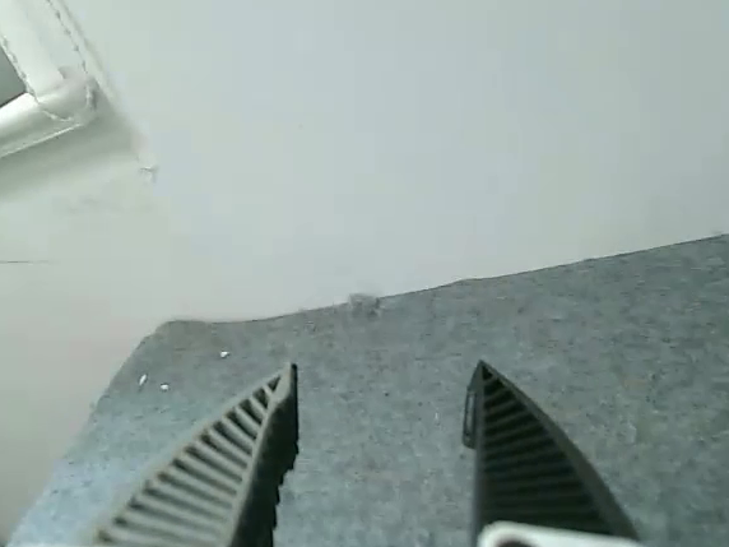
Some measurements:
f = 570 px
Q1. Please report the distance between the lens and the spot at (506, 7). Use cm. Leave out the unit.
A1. 40.8

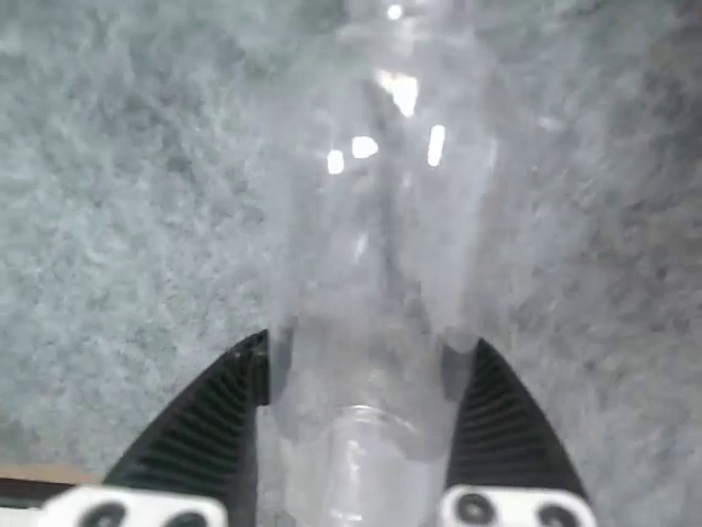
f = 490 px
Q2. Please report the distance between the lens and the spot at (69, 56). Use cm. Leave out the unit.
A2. 10.3

